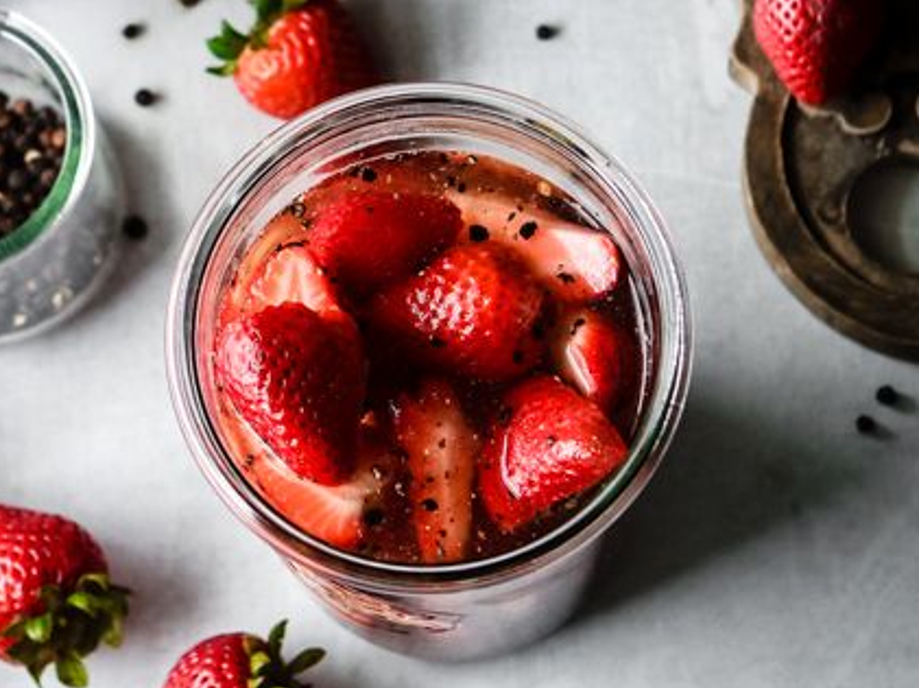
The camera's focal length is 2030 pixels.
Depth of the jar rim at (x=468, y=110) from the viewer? About 380 millimetres.
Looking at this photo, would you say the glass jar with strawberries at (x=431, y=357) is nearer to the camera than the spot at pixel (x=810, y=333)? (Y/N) Y.
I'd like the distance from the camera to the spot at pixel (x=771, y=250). About 451 millimetres.
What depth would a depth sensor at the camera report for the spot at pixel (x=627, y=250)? About 368 millimetres.
